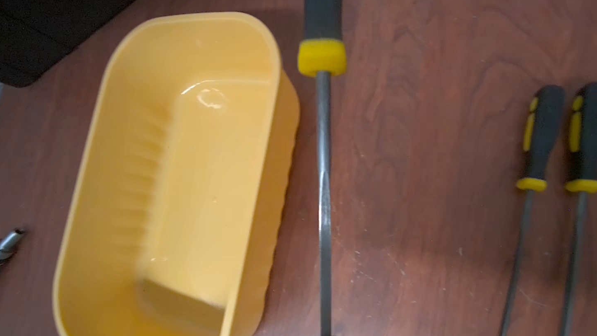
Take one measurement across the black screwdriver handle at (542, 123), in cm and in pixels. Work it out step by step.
Real size ≈ 6.6 cm
Edges: (529, 189), (551, 85)
Size in the image = √((551 − 529)² + (189 − 85)²) = 106 px
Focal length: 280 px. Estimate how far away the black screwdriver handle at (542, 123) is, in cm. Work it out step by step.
Depth = focal length × real size ÷ size in the image = 280 × 6.6 ÷ 106 = 17.4 cm
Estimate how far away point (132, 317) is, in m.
0.239
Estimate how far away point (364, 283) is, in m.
0.209
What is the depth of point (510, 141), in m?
0.192
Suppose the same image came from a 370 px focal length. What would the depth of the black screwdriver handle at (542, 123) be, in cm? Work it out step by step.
Depth = focal length × real size ÷ size in the image = 370 × 6.6 ÷ 106 = 23.0 cm
